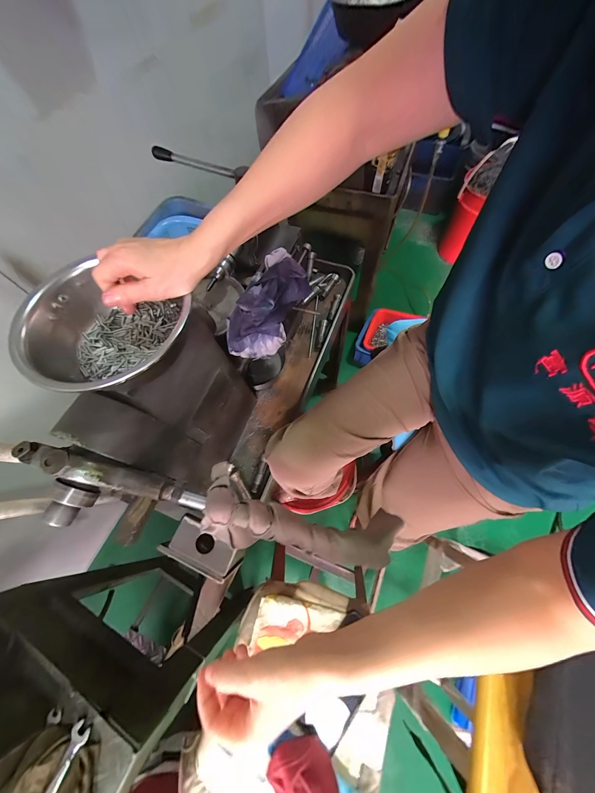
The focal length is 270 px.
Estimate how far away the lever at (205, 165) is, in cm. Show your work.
Endpoints: (151, 154), (244, 175)
True span: about 17.3 cm
Span in pixels = sqrt((244 - 151)^2 + (175 - 154)^2) = 95 px
Distance from the camera = focal length * true span / span in pixels = 270 * 17.3 / 95 = 49.2 cm
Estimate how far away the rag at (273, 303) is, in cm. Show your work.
Endpoints: (285, 249), (232, 355)
True span: about 18.6 cm
Span in pixels = sqrt((285 - 232)^2 + (355 - 249)^2) = 119 px
Distance from the camera = focal length * true span / span in pixels = 270 * 18.6 / 119 = 42.2 cm
